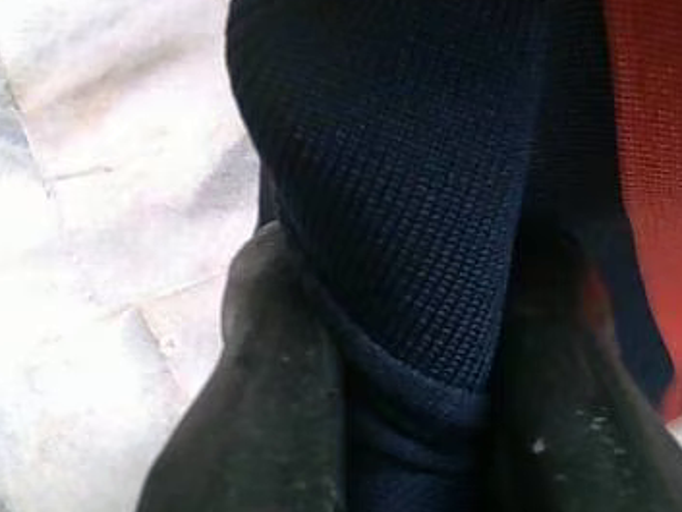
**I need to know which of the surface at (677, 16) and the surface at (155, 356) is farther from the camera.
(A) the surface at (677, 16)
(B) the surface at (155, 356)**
(B) the surface at (155, 356)

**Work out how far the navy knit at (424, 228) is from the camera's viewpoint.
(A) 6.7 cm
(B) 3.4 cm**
(A) 6.7 cm

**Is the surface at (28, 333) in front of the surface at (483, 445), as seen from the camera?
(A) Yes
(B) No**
(B) No

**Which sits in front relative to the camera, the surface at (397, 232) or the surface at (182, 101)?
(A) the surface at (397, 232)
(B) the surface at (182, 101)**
(A) the surface at (397, 232)

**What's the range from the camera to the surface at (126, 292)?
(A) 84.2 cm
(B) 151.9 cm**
(A) 84.2 cm

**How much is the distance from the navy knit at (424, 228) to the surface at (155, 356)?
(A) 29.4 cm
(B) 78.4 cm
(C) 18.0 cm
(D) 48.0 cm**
(B) 78.4 cm

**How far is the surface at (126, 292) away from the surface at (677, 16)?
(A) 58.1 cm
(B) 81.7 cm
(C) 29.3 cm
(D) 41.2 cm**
(B) 81.7 cm

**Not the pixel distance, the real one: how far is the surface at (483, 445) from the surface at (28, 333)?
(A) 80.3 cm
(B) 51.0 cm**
(A) 80.3 cm

